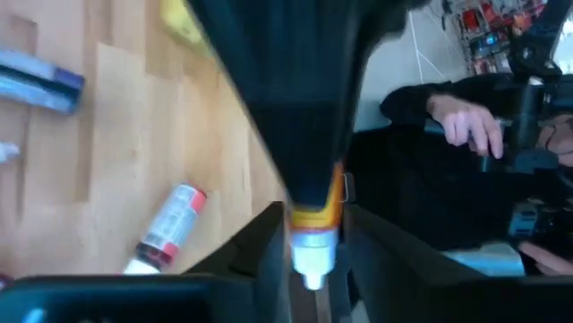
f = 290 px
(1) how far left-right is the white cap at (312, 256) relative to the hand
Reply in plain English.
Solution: Probably 0.2 centimeters left.
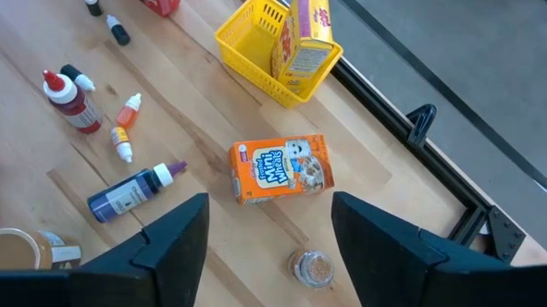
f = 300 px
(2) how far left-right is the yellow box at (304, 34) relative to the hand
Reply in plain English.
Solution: Probably 5.1 centimeters right.
